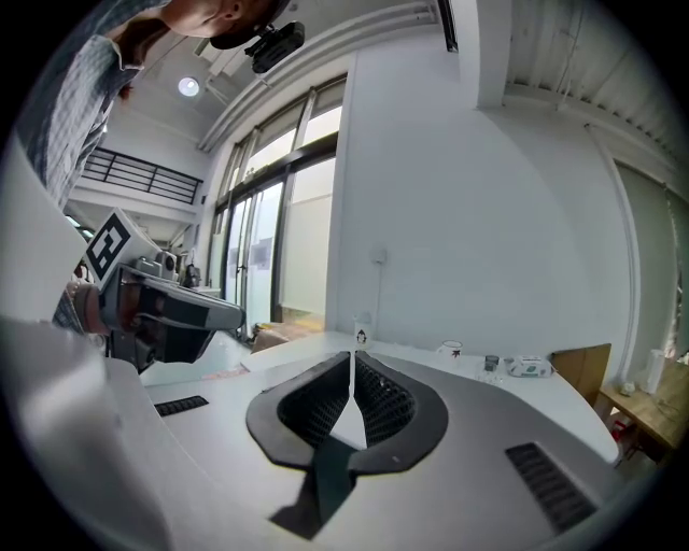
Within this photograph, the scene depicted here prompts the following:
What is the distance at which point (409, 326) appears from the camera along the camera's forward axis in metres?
0.889

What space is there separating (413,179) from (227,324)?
1165 mm

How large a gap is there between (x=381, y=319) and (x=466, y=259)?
0.601m

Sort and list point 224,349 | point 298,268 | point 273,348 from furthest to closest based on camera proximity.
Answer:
point 224,349, point 298,268, point 273,348

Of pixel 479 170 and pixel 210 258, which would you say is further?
pixel 210 258

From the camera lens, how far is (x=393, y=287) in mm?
955

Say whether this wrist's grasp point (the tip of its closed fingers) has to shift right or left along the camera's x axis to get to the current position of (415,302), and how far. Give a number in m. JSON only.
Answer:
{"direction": "right", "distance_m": 0.385}

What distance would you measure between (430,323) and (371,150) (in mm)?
1288

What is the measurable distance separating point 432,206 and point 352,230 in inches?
21.23

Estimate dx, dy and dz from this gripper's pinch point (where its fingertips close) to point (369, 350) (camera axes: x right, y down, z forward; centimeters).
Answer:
(10.8, 32.3, 64.3)

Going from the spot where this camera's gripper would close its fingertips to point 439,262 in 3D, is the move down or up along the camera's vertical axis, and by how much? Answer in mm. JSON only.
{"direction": "up", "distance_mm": 118}

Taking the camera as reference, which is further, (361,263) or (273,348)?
(361,263)

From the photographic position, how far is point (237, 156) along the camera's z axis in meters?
3.216

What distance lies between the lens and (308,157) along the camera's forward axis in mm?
1776

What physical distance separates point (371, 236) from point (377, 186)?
36.1 centimetres

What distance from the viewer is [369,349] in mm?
755

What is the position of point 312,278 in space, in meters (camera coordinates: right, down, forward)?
(-0.367, 0.046, 1.612)

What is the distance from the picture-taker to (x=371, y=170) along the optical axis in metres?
1.065

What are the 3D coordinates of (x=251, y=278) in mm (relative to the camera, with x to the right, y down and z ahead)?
(-1441, 67, 2184)

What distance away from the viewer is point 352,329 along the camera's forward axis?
41.60 inches

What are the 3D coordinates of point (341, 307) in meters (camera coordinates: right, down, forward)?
(-0.051, 0.233, 1.108)

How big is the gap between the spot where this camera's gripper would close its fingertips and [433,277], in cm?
88.5

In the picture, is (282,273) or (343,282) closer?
(343,282)

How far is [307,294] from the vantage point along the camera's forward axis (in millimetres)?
1630

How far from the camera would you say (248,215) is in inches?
92.63

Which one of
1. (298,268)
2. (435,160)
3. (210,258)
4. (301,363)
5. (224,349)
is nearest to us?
(301,363)

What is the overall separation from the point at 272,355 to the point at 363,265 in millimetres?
732
